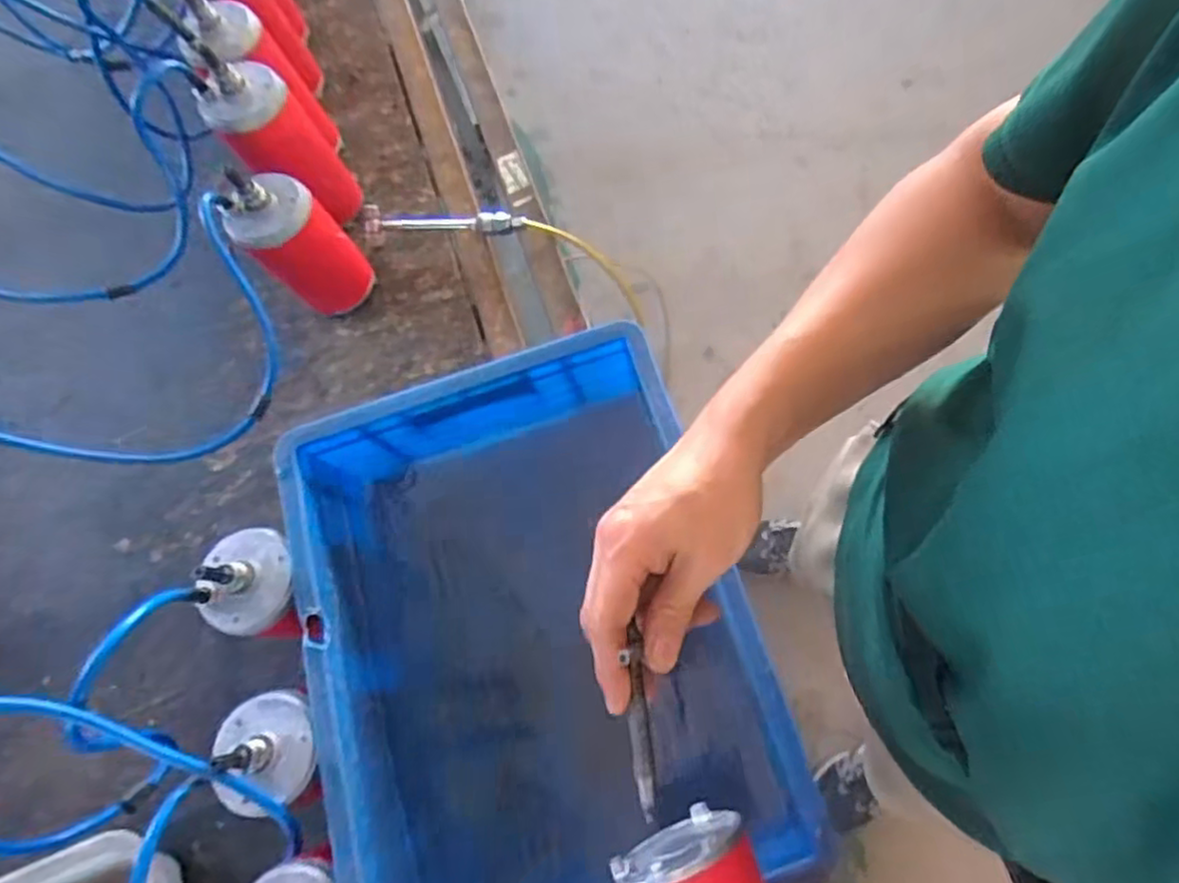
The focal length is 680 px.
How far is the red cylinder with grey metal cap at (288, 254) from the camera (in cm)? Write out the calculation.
Endpoints: (232, 189), (368, 298)
Actual size ≈ 17.0 cm
Apparent size = √((368 − 232)² + (298 − 189)²) = 174 px
Distance from the camera = focal length × actual size ÷ apparent size = 680 × 17.0 ÷ 174 = 66.4 cm
